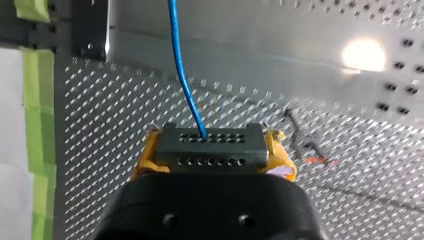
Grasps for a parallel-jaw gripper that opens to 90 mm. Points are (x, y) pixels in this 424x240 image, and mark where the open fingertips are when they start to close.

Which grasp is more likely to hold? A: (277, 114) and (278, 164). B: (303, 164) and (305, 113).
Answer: B

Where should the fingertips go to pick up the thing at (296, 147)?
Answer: [[284, 148], [322, 134]]

